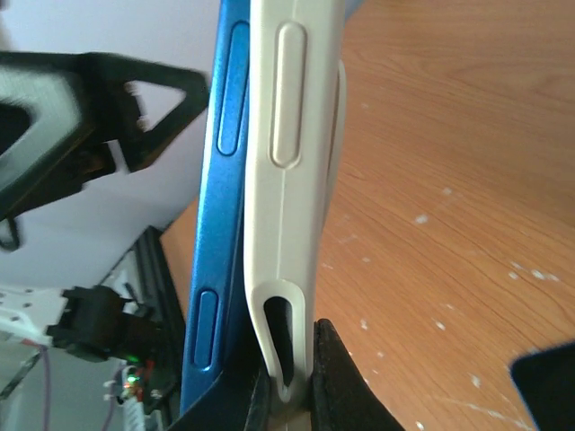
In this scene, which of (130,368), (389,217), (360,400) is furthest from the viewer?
(130,368)

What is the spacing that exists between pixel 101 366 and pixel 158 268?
19.3 centimetres

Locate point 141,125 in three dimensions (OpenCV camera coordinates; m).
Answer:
(-0.082, -0.050, 0.197)

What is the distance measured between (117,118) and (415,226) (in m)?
0.289

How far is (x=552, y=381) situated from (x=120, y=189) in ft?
2.386

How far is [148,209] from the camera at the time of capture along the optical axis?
2.500 ft

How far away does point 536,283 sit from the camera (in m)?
0.269

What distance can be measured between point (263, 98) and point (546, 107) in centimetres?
39.0

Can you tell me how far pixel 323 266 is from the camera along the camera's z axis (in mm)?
412

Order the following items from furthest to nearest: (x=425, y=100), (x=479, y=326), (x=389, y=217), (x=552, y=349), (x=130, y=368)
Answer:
(x=130, y=368), (x=425, y=100), (x=389, y=217), (x=479, y=326), (x=552, y=349)

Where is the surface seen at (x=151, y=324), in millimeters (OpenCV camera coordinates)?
(-204, 166, 525)

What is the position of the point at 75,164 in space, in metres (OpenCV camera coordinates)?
(-0.111, -0.026, 0.184)

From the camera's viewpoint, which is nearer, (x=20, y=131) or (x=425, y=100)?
(x=20, y=131)

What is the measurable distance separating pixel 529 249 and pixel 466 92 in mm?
207

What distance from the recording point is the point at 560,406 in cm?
22.3

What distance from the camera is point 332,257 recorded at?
0.411 m

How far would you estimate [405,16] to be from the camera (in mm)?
549

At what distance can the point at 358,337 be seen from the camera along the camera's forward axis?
0.342 m

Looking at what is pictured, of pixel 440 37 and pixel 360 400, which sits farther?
pixel 440 37

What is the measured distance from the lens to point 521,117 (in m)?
0.343

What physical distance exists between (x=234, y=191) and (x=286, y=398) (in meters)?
0.040

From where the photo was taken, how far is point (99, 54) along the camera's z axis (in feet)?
0.597

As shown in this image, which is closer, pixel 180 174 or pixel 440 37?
pixel 440 37
